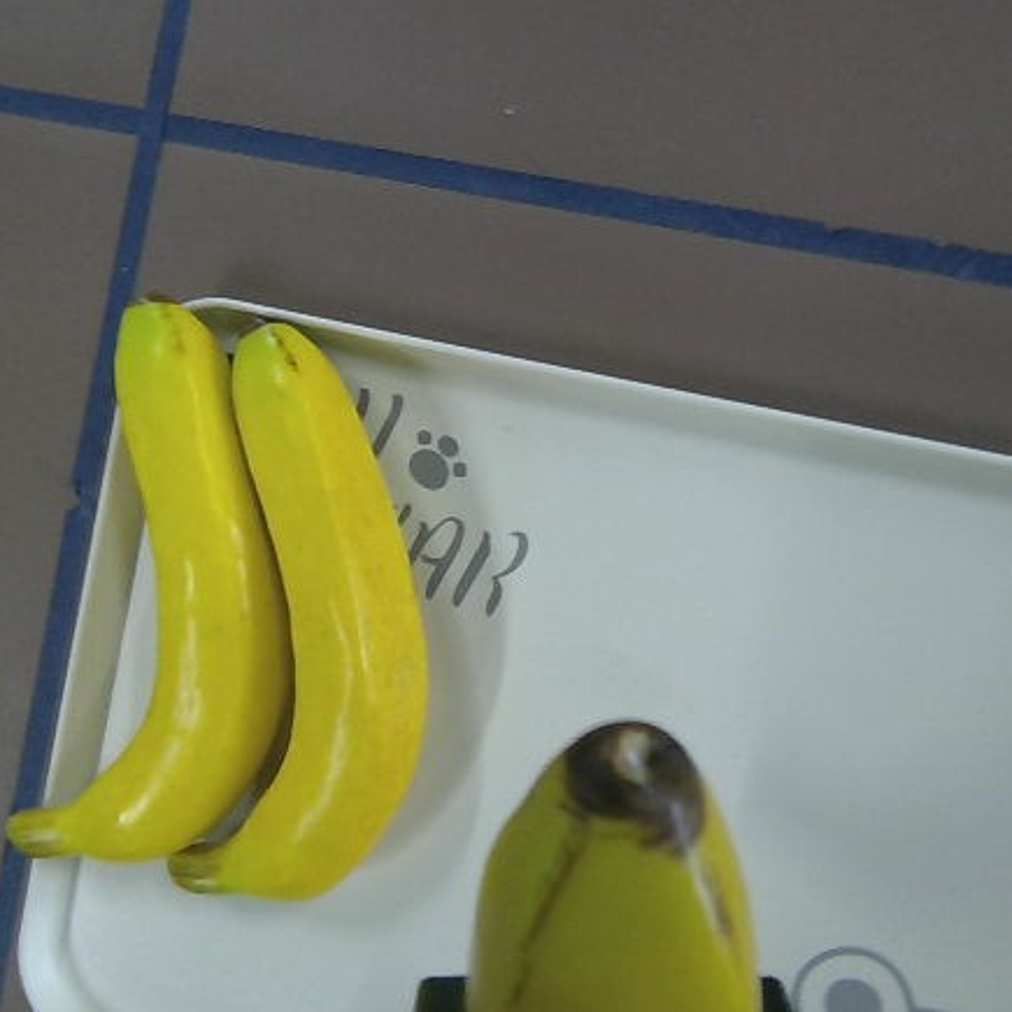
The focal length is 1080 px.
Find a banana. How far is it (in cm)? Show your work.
Position in the image: (196, 750)
Endpoints: (126, 860), (230, 401)
Size in the image = √((230 − 126)² + (860 − 401)²) = 471 px
True size ≈ 15.1 cm
Distance = focal length × true size ÷ size in the image = 1080 × 15.1 ÷ 471 = 34.6 cm
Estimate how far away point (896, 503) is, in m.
0.327
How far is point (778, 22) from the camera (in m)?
0.338
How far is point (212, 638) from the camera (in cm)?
33.5
